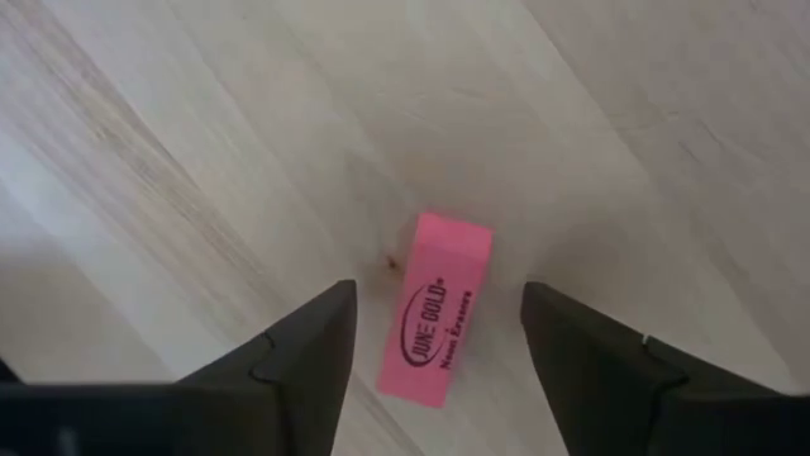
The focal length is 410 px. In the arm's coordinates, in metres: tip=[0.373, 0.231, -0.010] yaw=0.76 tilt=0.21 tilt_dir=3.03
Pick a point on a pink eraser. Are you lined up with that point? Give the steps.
Pink eraser: pixel (451, 247)
Where the gripper would land: (443, 297)
Gap right in the picture ≈ 0.002 m
Gap up in the picture ≈ 0.015 m
Picture right, in the arm's axes = (cos(yaw), sin(yaw)) = (cos(0.76), sin(0.76)) = (0.725, 0.689)
Picture up, in the arm's axes = (-sin(yaw), cos(yaw)) = (-0.689, 0.725)
Move = gap right × picture right + gap up × picture up = 0.002 × (0.725, 0.689) + 0.015 × (-0.689, 0.725) = (-0.009, 0.012) m
Goal = tip + move = (0.373, 0.231) + (-0.009, 0.012) = (0.364, 0.243) m
Length of the move = √((-0.009)² + 0.012²) = 0.015 m
Lined up (within 0.02 m)? 0.015 < 0.02, so yes
